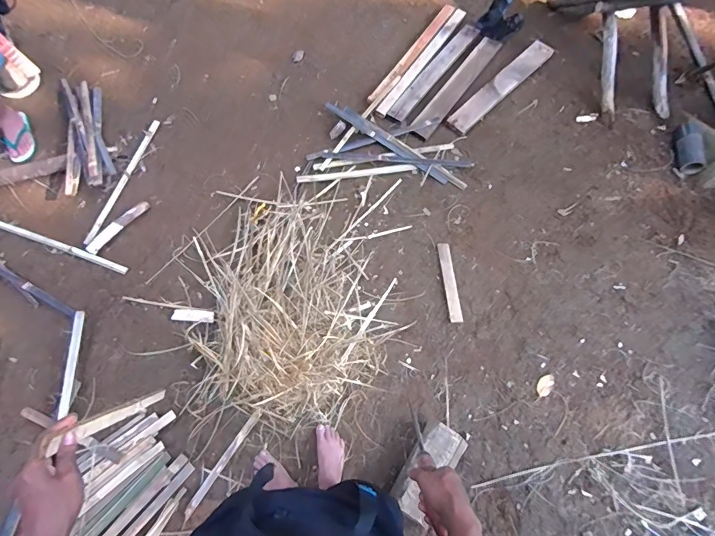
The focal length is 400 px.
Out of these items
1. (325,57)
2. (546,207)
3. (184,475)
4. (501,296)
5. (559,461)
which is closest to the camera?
(184,475)

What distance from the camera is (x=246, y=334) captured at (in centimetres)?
136.9

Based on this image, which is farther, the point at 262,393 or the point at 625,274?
the point at 625,274

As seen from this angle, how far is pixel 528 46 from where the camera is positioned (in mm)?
2106

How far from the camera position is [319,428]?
1.325 m

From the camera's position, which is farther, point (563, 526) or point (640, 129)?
point (640, 129)

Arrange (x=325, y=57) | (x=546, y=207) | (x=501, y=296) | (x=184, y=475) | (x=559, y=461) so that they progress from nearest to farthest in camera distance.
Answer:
(x=184, y=475) < (x=559, y=461) < (x=501, y=296) < (x=546, y=207) < (x=325, y=57)

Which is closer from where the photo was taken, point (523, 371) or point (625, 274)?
point (523, 371)

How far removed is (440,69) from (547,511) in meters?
1.861

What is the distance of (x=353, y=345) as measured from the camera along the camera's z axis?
56.58 inches

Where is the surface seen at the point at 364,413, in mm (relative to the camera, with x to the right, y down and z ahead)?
(19, 500, 1394)

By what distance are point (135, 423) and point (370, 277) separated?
971 millimetres

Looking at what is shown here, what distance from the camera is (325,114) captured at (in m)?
1.848

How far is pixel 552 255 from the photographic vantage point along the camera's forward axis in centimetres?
171.0

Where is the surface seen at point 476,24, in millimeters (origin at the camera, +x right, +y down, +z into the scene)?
(583, -1220, 2093)

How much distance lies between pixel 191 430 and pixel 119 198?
0.985m

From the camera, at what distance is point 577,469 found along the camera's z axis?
4.519 ft

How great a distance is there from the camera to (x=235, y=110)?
72.54 inches

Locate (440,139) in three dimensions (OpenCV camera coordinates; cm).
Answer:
(36.1, -57.6, 185.7)

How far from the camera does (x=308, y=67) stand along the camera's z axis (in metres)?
1.961

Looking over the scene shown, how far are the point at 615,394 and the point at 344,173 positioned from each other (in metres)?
1.300

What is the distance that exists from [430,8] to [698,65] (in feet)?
4.363

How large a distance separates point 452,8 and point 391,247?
55.43 inches
